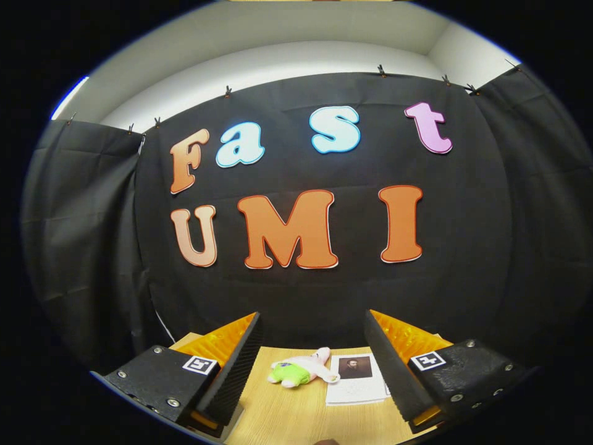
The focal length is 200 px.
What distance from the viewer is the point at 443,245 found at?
1.902 feet

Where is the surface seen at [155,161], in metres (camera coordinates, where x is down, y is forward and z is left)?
(-0.410, 0.907, 0.814)

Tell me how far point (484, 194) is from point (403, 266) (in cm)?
49.3

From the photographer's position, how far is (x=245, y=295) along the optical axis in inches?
29.45

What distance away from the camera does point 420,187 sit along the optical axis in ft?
1.989

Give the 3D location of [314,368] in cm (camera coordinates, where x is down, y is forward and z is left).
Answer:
(44.2, 40.2, -3.6)

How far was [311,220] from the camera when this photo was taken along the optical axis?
688 mm

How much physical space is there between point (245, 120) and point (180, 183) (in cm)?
45.1

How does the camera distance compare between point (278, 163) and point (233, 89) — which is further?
point (233, 89)

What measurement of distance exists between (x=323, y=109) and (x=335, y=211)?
0.483 meters

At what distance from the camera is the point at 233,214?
0.765 meters

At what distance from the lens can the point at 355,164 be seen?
661 mm

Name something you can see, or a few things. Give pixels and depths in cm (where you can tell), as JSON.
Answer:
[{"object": "printed sheet", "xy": [358, 378], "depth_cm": 38.0}, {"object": "wooden table", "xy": [295, 414]}, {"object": "pink-and-green plush toy", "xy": [298, 370], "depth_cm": 39.0}]

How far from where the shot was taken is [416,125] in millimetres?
608

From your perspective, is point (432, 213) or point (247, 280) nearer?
point (432, 213)

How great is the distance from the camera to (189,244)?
0.822m

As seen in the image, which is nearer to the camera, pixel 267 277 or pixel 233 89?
pixel 267 277

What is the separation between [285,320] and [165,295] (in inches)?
27.06
